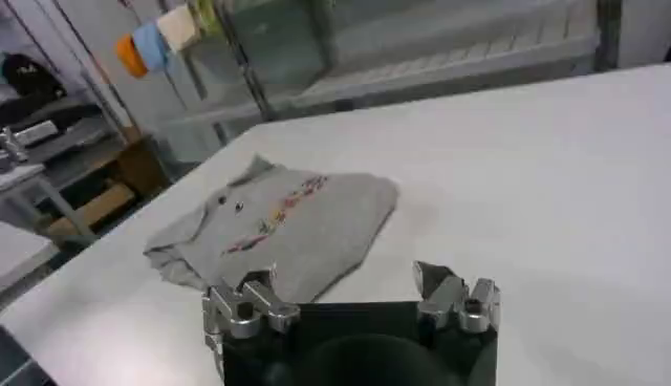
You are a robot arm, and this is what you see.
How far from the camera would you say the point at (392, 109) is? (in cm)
62.7
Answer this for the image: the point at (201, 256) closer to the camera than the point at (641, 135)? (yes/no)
no
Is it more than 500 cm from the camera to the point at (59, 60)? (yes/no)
no
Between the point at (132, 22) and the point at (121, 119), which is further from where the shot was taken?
point at (121, 119)
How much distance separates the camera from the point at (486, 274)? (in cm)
26.5
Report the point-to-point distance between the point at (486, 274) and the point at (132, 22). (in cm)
232.4
